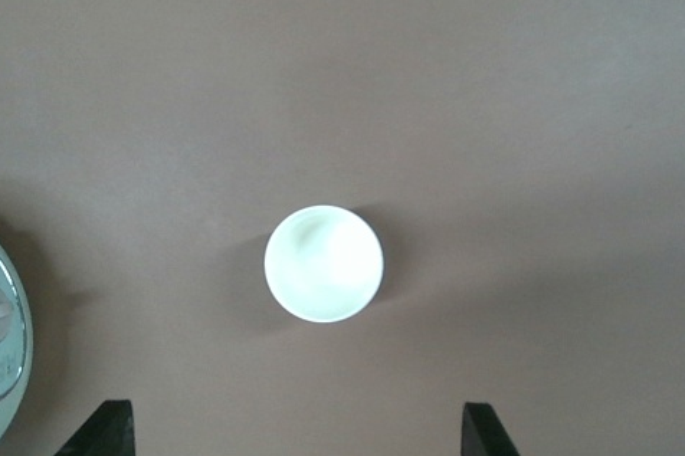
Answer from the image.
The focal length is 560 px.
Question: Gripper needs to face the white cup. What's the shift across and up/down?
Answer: Move the gripper 0.3cm right and 1.5cm up.

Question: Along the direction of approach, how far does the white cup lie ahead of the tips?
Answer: Around 25.9cm forward.

